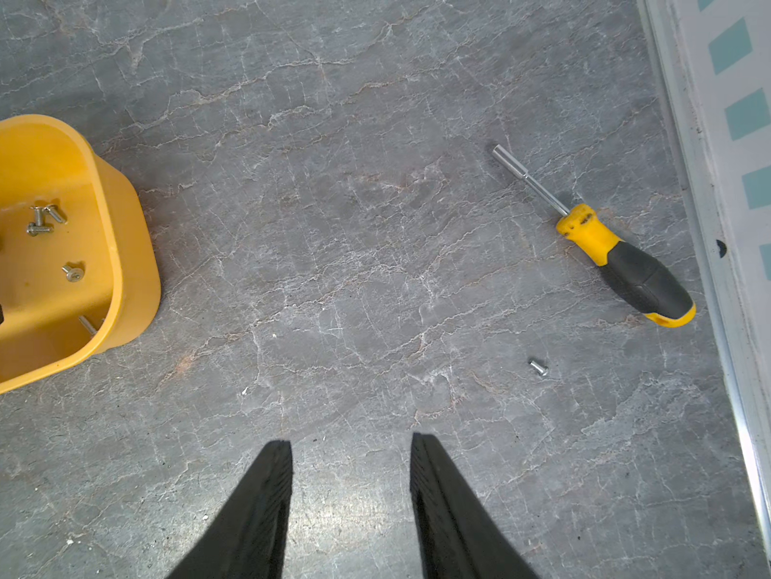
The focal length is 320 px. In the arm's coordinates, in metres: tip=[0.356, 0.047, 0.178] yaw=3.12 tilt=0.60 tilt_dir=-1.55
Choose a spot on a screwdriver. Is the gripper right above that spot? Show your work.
Screwdriver: pixel (639, 278)
Where the gripper would land: (358, 379)
Gap right in the image ≈ 0.204 m
Gap up in the image ≈ 0.073 m
Image right, in the arm's axes = (cos(yaw), sin(yaw)) = (cos(3.12), sin(3.12)) = (-1.000, 0.022)
Image up, in the arm's axes = (-sin(yaw), cos(yaw)) = (-0.022, -1.000)
Move = gap right × image right + gap up × image up = 0.204 × (-1.000, 0.022) + 0.073 × (-0.022, -1.000) = (-0.206, -0.069) m
Goal = tip + move = (0.356, 0.047) + (-0.206, -0.069) = (0.150, -0.022) m
Length of the move = √((-0.206)² + (-0.069)²) = 0.217 m
Lined up (within 0.02 m)? 0.217 ≥ 0.02, so no
